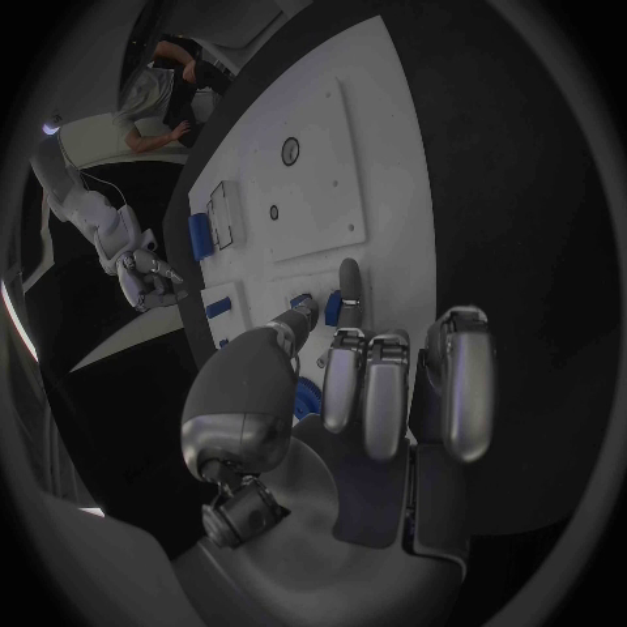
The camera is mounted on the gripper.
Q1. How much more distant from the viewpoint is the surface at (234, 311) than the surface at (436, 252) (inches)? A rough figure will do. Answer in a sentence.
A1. It's 6 in deeper.

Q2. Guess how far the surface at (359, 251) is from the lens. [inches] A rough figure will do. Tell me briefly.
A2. Maybe 5 in.

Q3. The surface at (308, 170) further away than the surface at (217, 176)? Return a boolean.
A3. false

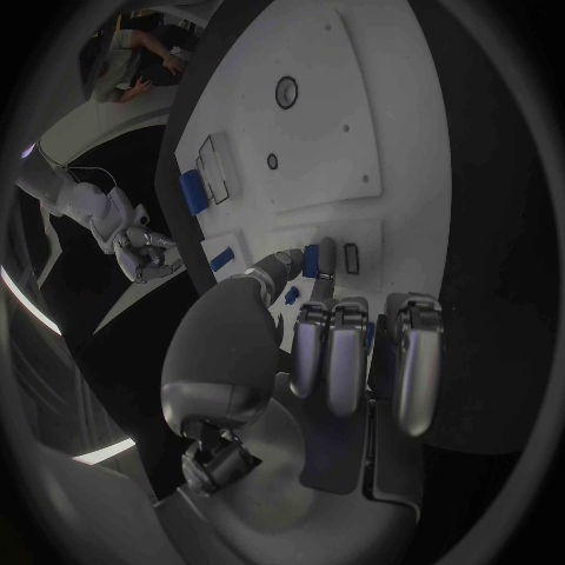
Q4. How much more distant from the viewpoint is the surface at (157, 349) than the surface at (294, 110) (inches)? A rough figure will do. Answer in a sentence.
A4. It's 37 in deeper.

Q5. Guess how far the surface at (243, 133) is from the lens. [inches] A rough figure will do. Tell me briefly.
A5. Maybe 6 in.

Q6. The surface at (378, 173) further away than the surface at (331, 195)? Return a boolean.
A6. false

